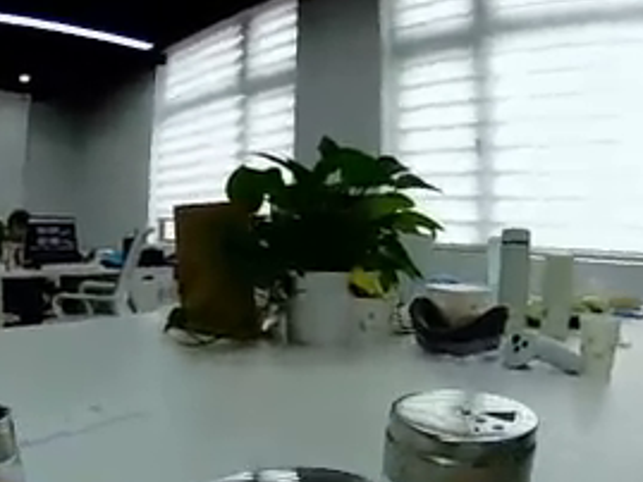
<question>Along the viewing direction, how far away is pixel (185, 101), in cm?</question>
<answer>391 cm.</answer>
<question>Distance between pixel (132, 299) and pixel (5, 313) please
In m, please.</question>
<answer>0.90 m.</answer>
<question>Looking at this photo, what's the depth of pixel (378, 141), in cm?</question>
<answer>268 cm.</answer>
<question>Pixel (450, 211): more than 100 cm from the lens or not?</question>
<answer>Yes.</answer>
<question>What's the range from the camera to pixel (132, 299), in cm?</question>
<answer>258 cm.</answer>
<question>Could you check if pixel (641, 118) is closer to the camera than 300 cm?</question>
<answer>Yes.</answer>
